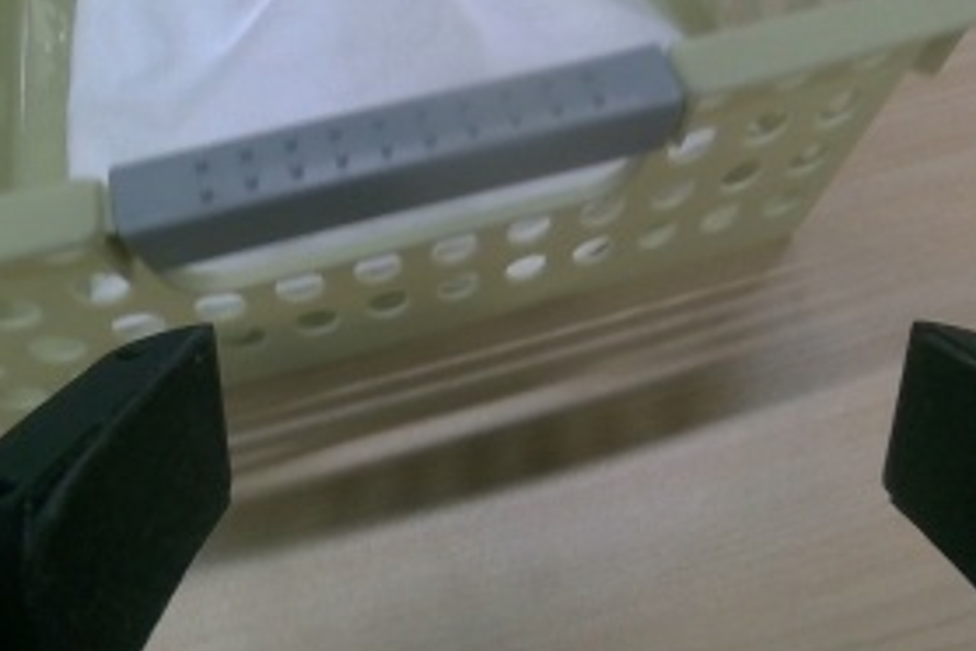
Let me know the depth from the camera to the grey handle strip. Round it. 4 inches.
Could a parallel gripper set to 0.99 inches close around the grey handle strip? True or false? True.
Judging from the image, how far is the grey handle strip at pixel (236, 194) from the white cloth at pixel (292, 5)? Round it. 5 inches.
